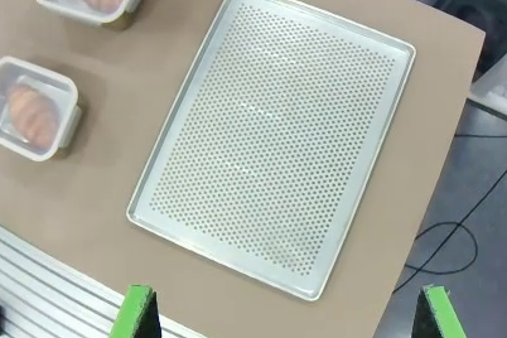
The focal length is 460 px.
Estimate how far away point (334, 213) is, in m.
0.642
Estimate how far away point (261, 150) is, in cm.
66.0
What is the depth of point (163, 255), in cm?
65.0
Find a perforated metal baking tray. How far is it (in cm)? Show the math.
Location: (255, 177)
Edge pixels: (219, 262), (325, 12)
Size in pixels = √((325 − 219)² + (262 − 12)²) = 272 px
True size ≈ 40.8 cm
Distance from the camera = focal length × true size / size in pixels = 460 × 40.8 / 272 = 69.0 cm
